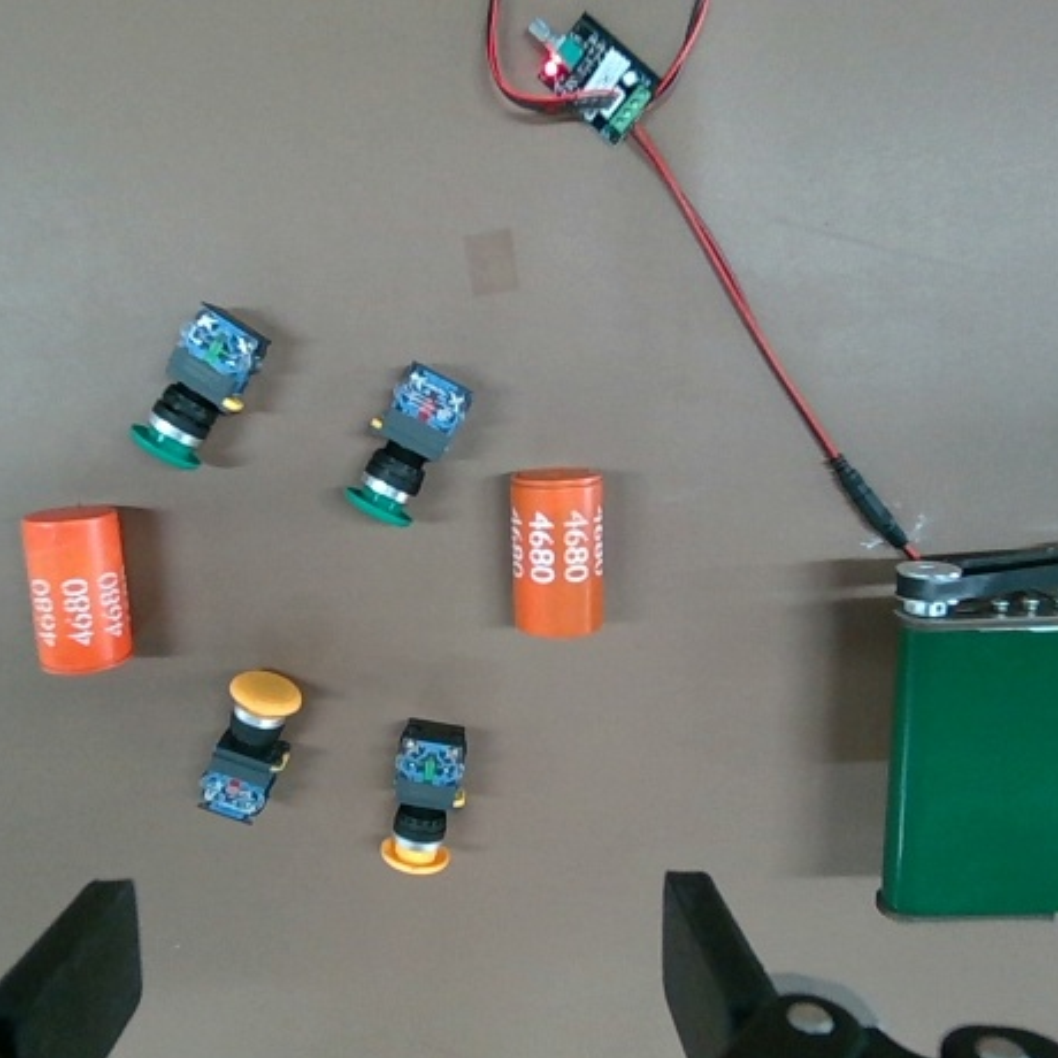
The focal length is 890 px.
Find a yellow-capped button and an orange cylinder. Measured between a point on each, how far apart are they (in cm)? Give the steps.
Yellow-capped button: at (263, 693), depth ≈ 47.7 cm
Orange cylinder: at (74, 543), depth ≈ 44.5 cm
Gap across the image ≈ 11.9 cm
Depth gap = 47.7 - 44.5 = 3.2 cm
Straight-line distance = √(gap across the image² + depth gap²) = √(11.9² + 3.2²) = 12.3 cm
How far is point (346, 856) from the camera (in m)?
0.523
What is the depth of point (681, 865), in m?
0.516
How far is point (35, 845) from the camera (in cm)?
52.7
